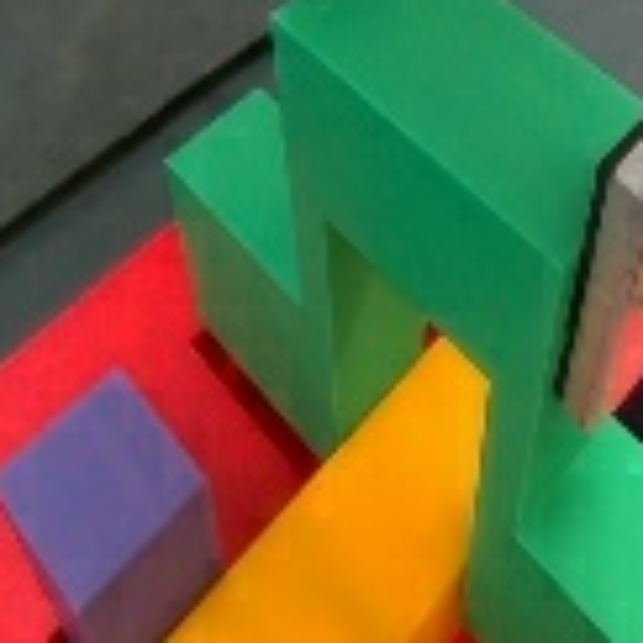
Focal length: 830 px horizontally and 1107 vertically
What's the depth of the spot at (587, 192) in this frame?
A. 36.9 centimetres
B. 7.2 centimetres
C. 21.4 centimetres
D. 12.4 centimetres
D
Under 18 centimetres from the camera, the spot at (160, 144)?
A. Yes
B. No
B
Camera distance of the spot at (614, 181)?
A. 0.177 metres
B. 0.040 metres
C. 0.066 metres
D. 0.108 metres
D
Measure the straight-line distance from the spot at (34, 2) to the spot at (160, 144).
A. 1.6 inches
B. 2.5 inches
B
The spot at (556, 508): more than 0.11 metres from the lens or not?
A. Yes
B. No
A
